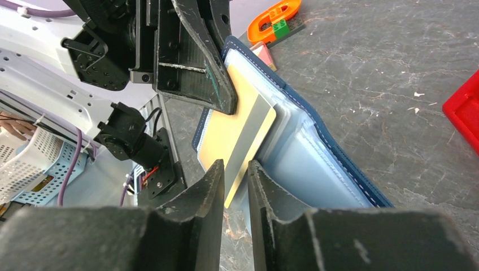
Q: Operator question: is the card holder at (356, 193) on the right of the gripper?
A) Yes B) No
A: A) Yes
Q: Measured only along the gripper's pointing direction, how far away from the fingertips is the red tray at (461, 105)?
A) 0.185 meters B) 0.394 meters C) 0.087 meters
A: C) 0.087 meters
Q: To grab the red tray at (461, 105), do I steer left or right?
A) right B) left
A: A) right
